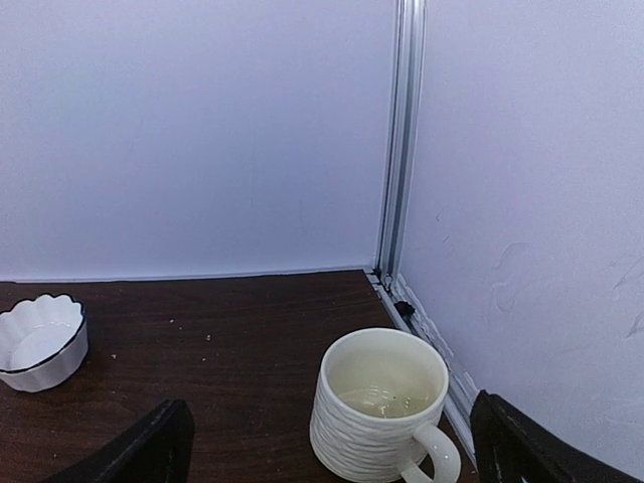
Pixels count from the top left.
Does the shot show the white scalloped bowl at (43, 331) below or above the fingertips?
The white scalloped bowl at (43, 331) appears above the fingertips in the shot.
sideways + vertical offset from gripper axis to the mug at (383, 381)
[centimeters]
To center the mug at (383, 381) on the tool axis, the gripper moves 4.7 cm to the right and 13.7 cm down.
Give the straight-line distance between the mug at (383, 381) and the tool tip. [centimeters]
approx 20.1 cm
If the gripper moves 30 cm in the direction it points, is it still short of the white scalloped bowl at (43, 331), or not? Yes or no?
No
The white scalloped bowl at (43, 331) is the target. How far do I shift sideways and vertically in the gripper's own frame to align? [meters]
Move 0.346 m to the left and 0.138 m down.
